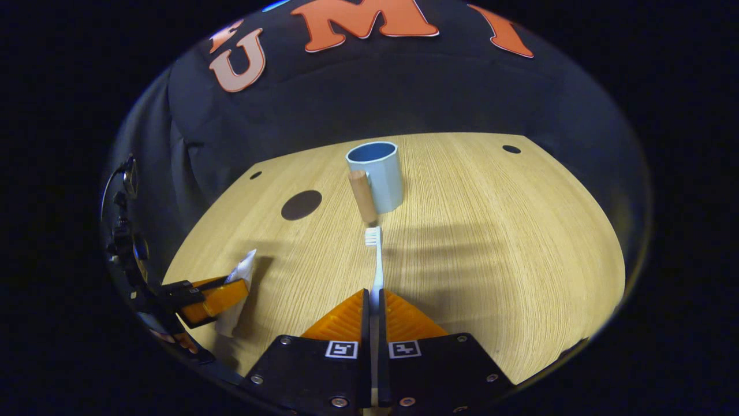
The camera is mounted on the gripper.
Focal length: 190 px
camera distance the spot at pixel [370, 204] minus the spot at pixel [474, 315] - 100mm.
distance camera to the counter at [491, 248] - 206mm.
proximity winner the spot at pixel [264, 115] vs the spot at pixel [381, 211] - The spot at pixel [381, 211].
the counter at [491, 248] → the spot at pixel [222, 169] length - 980mm.
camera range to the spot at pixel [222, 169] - 627mm.
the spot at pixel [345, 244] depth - 271mm.
